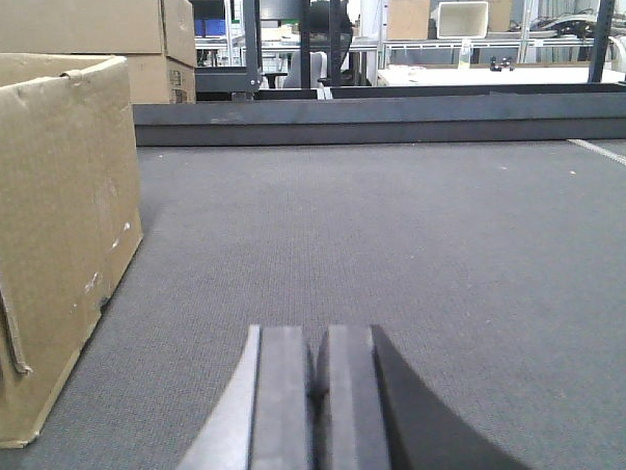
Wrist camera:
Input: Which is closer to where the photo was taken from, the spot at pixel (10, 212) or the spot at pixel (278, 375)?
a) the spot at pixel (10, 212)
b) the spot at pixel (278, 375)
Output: b
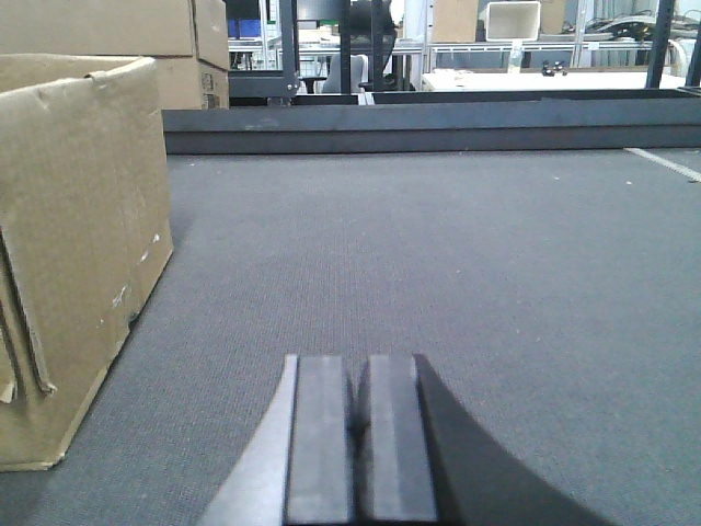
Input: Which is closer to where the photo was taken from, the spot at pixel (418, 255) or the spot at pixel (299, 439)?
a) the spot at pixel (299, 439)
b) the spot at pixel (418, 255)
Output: a
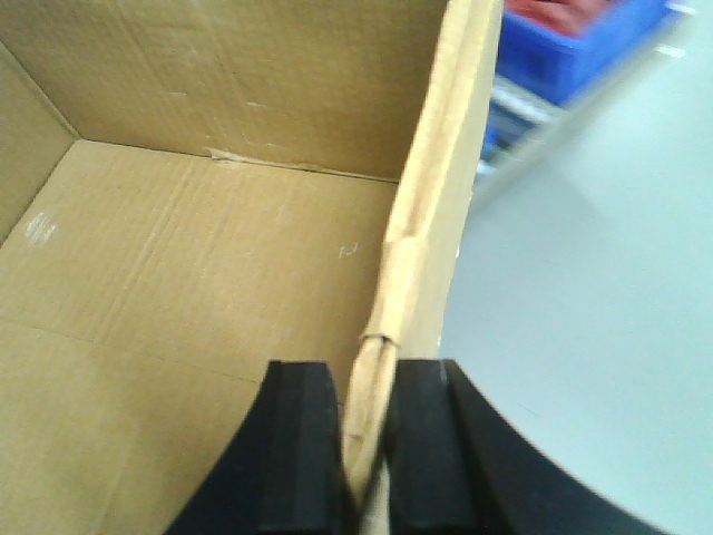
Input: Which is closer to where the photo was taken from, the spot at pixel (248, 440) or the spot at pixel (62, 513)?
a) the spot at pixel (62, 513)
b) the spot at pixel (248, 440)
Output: b
